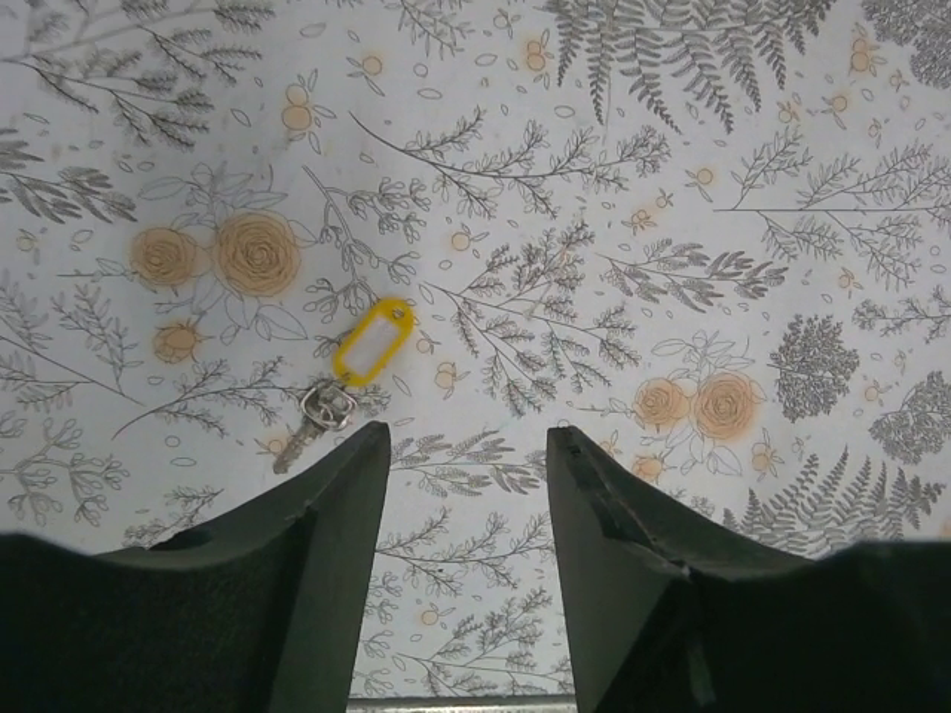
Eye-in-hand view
If a left-to-right scan line sweeps across the photo, does it pass the gripper before or after the small metal key at (329, 407)?
[1] after
[2] before
1
Were the small metal key at (329, 407) exchanged with an item placed at the very middle of the picture, in which direction, left or right, would the small metal key at (329, 407) be carried?
[1] right
[2] left
1
